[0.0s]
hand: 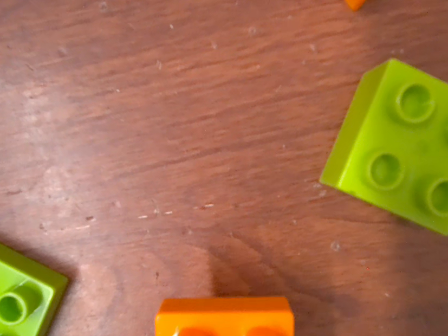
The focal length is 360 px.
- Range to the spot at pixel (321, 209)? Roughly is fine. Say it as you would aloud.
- one hundred eight millimetres
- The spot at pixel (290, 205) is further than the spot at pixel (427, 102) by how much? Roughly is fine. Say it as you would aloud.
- twenty millimetres
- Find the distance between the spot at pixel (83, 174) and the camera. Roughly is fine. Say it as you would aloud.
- one hundred eight millimetres
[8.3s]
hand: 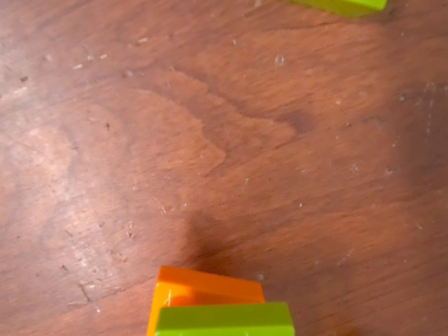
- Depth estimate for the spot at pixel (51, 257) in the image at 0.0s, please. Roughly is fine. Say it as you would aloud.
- one hundred nine millimetres
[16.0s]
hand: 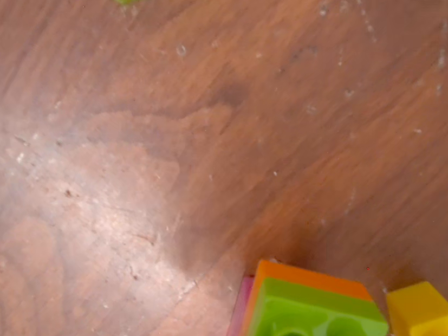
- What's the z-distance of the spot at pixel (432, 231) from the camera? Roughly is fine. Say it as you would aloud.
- one hundred twenty-one millimetres
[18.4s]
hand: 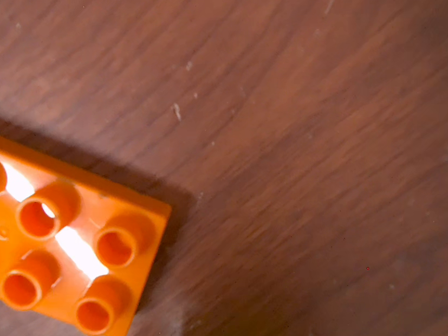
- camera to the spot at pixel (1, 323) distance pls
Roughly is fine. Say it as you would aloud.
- ninety-five millimetres
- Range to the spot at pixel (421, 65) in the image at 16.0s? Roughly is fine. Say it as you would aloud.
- one hundred ten millimetres
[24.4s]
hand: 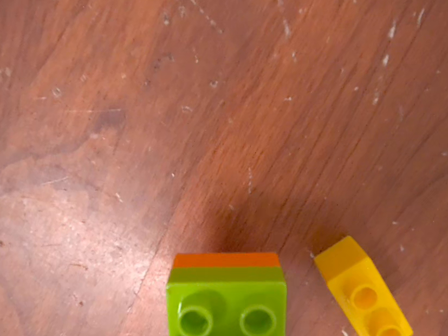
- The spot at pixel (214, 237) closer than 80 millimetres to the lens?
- nope
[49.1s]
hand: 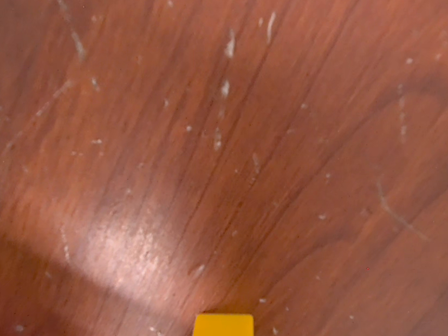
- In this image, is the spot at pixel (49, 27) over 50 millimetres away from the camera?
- yep
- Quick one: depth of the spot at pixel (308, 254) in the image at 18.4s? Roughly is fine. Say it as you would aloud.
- ninety-two millimetres
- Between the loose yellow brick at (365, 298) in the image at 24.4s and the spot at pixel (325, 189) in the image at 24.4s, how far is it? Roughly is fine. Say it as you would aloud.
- thirty-six millimetres
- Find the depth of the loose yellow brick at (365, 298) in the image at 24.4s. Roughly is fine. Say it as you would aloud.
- one hundred eleven millimetres
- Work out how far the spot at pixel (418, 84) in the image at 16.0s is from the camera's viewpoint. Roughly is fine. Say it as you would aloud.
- one hundred twelve millimetres
